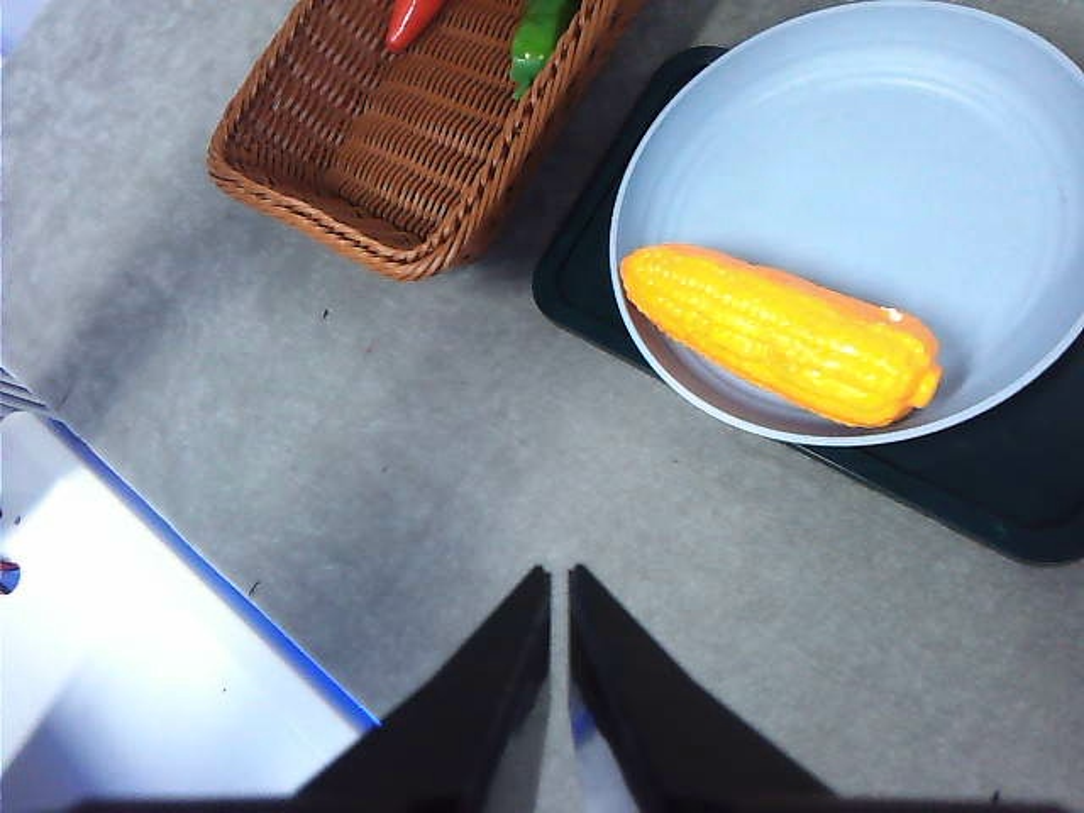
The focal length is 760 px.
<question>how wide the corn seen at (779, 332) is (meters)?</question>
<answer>0.046 meters</answer>
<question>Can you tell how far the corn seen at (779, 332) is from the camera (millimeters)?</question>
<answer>293 millimeters</answer>
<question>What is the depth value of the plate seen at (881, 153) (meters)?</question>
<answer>0.343 meters</answer>
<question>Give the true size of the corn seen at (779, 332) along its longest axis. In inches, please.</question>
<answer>5.2 inches</answer>
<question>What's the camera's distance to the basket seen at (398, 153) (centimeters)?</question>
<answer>44.7 centimeters</answer>
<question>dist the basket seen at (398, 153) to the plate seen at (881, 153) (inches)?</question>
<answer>10.3 inches</answer>
